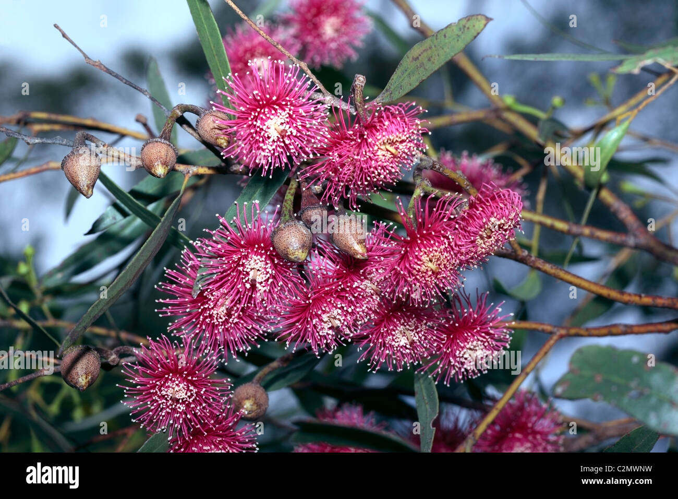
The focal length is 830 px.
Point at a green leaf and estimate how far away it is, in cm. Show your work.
Location: (126, 274)
Endpoints: (60, 354), (183, 190)
Size in pixels = sqrt((183 - 60)^2 + (354 - 190)^2) = 205 px
Physical size: about 6.1 cm
Distance = focal length * physical size / size in pixels = 830 * 6.1 / 205 = 24.7 cm
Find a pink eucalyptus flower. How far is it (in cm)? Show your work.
Location: (367, 153)
Endpoints: (312, 184), (422, 110)
Size in pixels = sqrt((422 - 312)^2 + (184 - 110)^2) = 133 px
Physical size: about 4.0 cm
Distance = focal length * physical size / size in pixels = 830 * 4.0 / 133 = 25.0 cm
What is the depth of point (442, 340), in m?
0.291
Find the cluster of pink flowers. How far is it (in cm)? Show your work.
Location: (351, 288)
Endpoints: (161, 299), (514, 234)
Size in pixels = sqrt((514 - 161)^2 + (299 - 234)^2) = 359 px
Physical size: about 11.6 cm
Distance = focal length * physical size / size in pixels = 830 * 11.6 / 359 = 26.8 cm
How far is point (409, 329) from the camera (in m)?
0.279
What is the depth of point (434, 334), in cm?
28.4
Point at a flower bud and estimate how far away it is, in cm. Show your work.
Location: (82, 169)
Endpoints: (78, 146), (87, 197)
Size in pixels = sqrt((87 - 78)^2 + (197 - 146)^2) = 52 px
Physical size: about 1.5 cm
Distance = focal length * physical size / size in pixels = 830 * 1.5 / 52 = 23.9 cm
